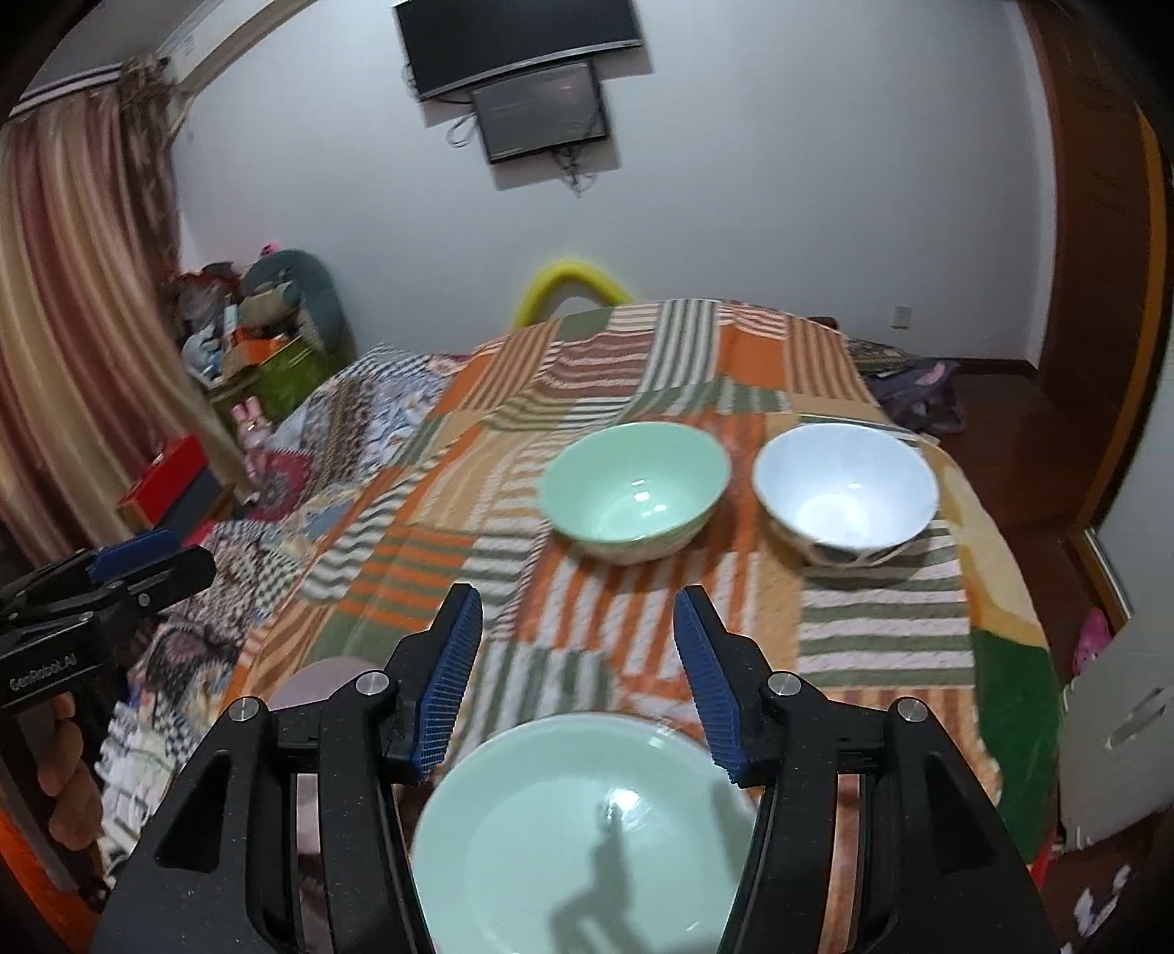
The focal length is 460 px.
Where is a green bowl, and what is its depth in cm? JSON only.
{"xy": [635, 489], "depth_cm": 37.8}
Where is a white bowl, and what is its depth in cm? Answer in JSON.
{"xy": [844, 492], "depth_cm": 32.2}
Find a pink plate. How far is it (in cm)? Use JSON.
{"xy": [323, 683], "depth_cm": 27.0}
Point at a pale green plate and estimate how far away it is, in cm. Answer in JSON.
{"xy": [588, 837], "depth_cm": 19.5}
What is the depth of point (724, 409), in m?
0.45
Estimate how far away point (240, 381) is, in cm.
124.3
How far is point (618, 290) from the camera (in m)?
1.42
